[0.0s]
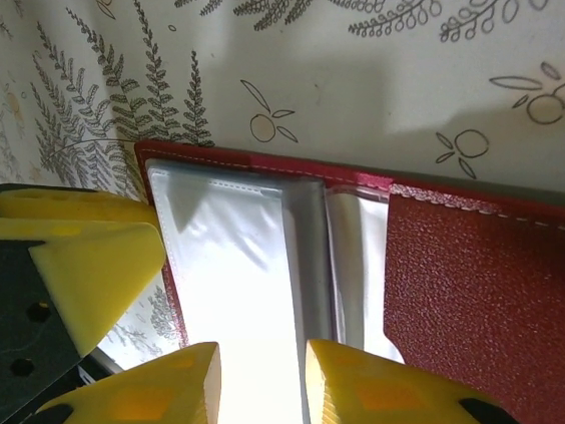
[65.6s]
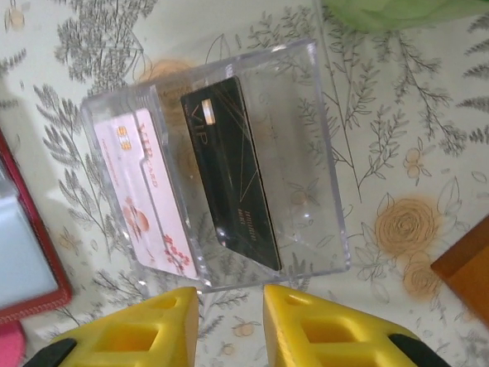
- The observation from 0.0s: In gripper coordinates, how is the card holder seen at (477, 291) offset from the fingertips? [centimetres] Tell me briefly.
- Approximately 4 cm to the right, 2 cm up and 0 cm back.
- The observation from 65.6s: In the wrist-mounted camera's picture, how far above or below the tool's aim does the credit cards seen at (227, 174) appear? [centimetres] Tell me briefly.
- Looks like 1 cm up.
